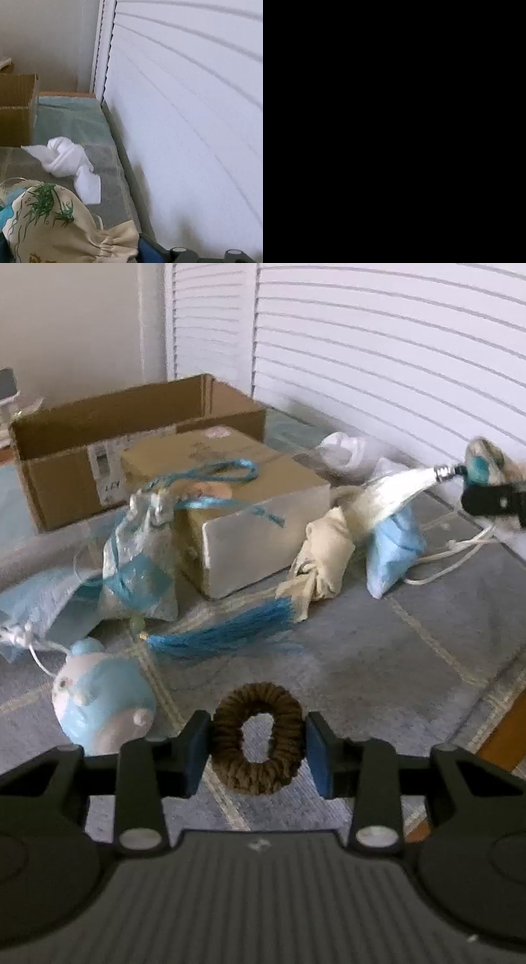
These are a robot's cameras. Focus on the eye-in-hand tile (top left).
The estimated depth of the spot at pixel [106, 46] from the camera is 0.56 metres.
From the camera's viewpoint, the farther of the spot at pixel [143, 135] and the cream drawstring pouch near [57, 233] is the spot at pixel [143, 135].
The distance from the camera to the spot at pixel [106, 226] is 0.24 metres.
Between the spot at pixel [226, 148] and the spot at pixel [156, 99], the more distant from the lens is the spot at pixel [156, 99].
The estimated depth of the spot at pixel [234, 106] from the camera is 0.16 metres.
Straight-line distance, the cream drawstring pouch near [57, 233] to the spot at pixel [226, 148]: 0.12 metres.
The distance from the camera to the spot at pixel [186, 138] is 0.22 metres.
